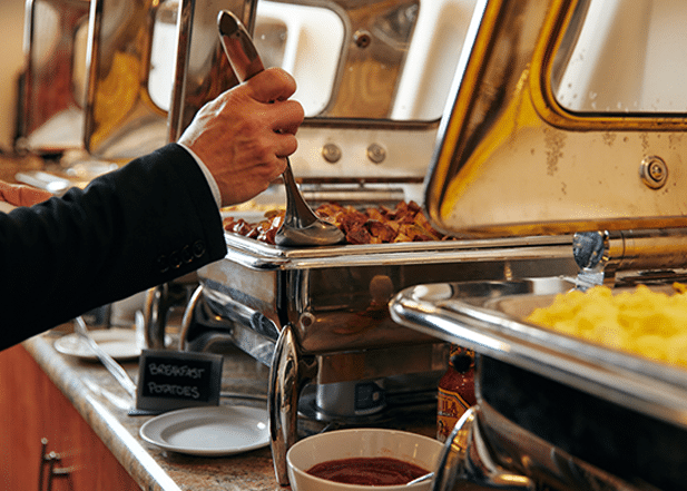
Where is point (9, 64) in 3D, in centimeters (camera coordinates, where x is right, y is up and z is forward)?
(-195, 106, 423)

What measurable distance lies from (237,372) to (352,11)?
868 millimetres

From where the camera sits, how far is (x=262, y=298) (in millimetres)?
996

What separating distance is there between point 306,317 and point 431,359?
248 mm

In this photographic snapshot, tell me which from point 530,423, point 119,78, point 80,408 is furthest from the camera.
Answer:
point 119,78

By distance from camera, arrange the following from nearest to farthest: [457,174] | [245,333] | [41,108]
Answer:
[457,174] → [245,333] → [41,108]

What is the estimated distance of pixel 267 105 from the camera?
37.1 inches

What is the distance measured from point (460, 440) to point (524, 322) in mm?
175

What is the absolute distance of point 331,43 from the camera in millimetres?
1733

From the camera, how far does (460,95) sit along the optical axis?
0.74 meters

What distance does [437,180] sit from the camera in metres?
0.73

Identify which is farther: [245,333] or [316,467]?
[245,333]

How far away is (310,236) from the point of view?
3.17ft

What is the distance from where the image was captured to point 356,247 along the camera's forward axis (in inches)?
37.6

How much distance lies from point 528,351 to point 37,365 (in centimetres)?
173

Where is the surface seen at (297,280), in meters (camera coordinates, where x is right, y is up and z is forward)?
(-0.06, -0.04, 0.93)

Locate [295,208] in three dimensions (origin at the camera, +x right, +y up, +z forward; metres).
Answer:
(-0.07, 0.05, 1.00)

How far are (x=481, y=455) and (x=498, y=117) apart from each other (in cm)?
35

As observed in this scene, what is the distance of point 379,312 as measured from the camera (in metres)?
0.98

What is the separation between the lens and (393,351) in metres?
1.08

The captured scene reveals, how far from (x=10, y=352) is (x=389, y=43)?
143 centimetres

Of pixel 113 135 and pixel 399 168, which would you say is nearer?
pixel 399 168

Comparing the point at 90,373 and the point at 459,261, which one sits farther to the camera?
the point at 90,373
